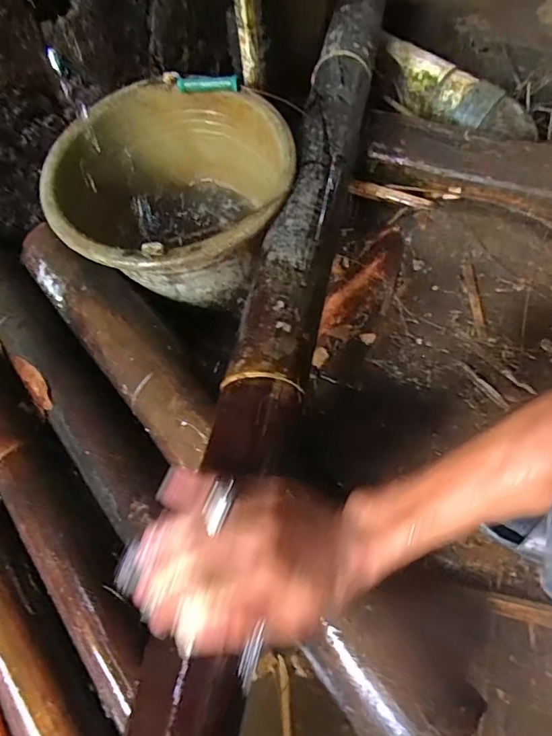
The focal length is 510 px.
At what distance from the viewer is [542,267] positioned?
0.66 m

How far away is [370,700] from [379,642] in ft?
0.14

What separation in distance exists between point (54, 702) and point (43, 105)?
0.65m

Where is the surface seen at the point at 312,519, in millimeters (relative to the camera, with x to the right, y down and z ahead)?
(26, 109, 365)

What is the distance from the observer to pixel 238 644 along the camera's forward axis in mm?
327

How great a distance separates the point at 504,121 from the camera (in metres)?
0.80

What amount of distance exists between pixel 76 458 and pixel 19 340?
0.17 m

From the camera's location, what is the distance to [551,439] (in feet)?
1.04

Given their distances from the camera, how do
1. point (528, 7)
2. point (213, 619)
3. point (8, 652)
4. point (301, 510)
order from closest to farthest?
point (213, 619) → point (301, 510) → point (8, 652) → point (528, 7)

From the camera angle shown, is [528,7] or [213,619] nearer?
[213,619]

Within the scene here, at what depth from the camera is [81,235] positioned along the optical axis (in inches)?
21.35

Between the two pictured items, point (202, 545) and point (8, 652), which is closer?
point (202, 545)

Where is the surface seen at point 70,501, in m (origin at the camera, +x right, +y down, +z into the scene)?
(-0.211, 0.137, 0.521)

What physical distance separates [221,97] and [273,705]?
0.66 meters

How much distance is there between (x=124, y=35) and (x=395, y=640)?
2.325 ft

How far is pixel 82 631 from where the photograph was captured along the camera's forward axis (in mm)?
467

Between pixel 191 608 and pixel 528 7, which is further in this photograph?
pixel 528 7

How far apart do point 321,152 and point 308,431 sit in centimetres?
32.4

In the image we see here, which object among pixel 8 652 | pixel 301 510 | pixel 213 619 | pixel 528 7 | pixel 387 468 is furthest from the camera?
pixel 528 7

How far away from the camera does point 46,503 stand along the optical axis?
1.671ft

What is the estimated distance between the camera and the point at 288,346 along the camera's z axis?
46.3 cm

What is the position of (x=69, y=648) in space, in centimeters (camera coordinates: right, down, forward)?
(-19.2, 26.1, 47.2)

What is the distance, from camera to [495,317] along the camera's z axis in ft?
2.12
